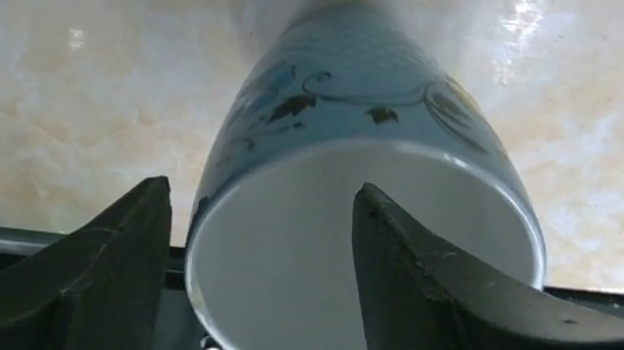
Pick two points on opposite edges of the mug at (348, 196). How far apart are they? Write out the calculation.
Actual size ≈ 7.9 cm
Endpoints: (190, 296), (481, 114)
Size in pixels = √((481 − 190)² + (296 − 114)²) = 343 px
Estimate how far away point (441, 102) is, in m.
0.13
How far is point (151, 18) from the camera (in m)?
0.22
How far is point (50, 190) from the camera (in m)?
0.27
